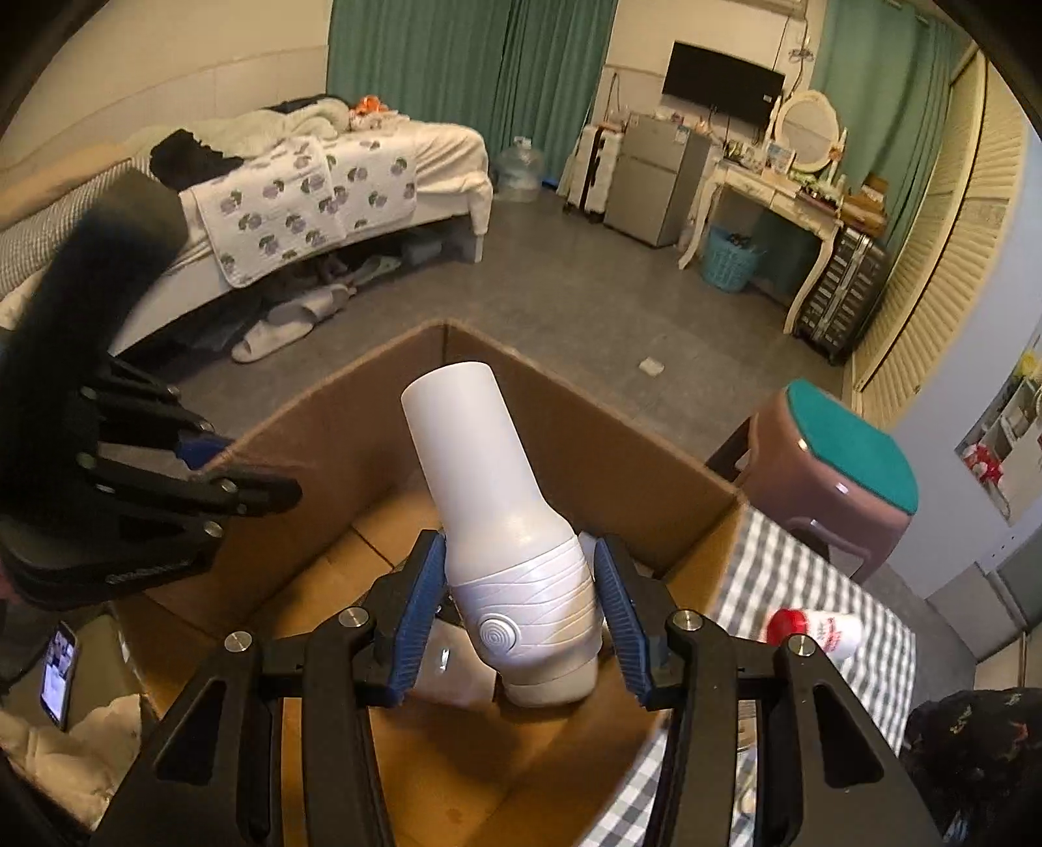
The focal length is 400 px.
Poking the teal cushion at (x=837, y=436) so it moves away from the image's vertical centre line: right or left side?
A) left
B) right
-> A
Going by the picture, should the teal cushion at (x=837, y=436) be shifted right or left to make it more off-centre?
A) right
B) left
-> A
